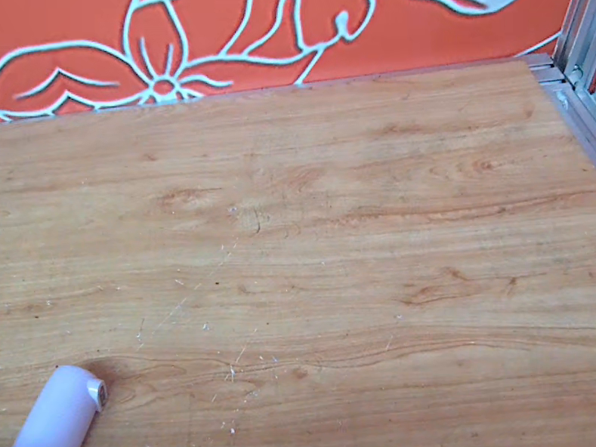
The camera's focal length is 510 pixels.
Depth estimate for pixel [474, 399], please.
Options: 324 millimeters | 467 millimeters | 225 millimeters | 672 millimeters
324 millimeters

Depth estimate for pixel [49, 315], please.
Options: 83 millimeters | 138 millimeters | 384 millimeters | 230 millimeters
384 millimeters

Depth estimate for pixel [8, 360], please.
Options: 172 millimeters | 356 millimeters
356 millimeters

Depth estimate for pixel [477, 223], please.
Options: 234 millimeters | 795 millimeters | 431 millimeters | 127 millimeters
431 millimeters

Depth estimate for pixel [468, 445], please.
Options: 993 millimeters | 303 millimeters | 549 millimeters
303 millimeters

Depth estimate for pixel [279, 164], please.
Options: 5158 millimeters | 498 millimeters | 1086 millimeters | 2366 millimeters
498 millimeters

